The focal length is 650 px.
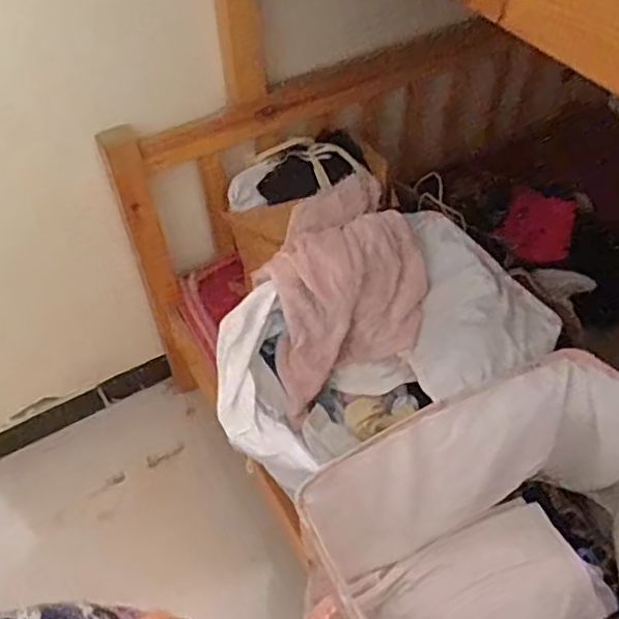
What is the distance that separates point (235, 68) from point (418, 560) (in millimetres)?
1060

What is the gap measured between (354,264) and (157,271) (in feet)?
1.988

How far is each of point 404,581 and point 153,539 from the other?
3.522ft

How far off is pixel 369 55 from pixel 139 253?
2.337 ft

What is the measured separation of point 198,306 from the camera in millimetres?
1666

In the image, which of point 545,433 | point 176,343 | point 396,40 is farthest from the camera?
point 176,343

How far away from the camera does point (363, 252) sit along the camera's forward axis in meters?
1.273

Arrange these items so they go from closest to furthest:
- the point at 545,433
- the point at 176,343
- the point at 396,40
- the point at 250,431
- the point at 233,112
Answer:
the point at 545,433 → the point at 250,431 → the point at 396,40 → the point at 233,112 → the point at 176,343

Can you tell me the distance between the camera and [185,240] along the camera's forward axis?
1698 millimetres

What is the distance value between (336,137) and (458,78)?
333 mm

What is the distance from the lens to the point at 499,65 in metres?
1.257

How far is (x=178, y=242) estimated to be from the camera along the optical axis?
1.696 meters

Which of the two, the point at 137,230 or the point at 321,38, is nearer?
the point at 321,38

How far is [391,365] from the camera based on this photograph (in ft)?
4.348

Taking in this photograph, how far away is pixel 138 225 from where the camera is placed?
4.936 ft

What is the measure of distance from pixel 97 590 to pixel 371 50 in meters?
1.555

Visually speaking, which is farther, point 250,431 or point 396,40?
point 396,40

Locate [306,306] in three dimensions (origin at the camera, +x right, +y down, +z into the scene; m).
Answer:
(-0.006, -0.007, 1.258)

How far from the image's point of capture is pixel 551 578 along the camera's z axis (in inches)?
38.62

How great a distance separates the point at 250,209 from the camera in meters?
1.463

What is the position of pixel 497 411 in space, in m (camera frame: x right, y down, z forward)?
(0.282, 0.152, 0.964)

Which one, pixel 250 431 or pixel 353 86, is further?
pixel 353 86

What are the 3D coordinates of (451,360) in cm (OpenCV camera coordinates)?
(25.4, 9.0, 115.0)
